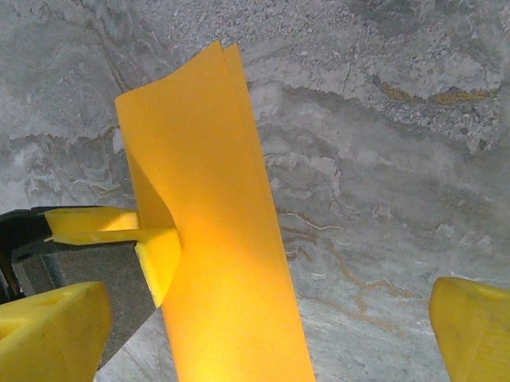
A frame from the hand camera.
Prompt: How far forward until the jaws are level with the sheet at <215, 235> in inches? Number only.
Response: 3.5

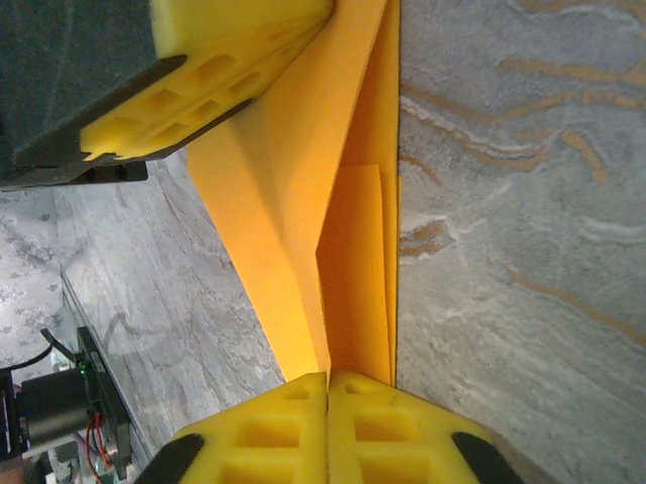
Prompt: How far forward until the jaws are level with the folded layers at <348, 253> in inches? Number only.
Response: 0.4

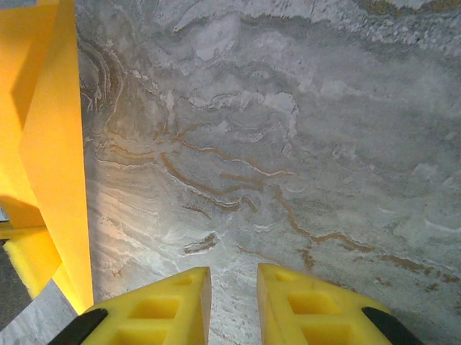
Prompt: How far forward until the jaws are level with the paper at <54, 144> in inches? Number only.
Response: 2.9

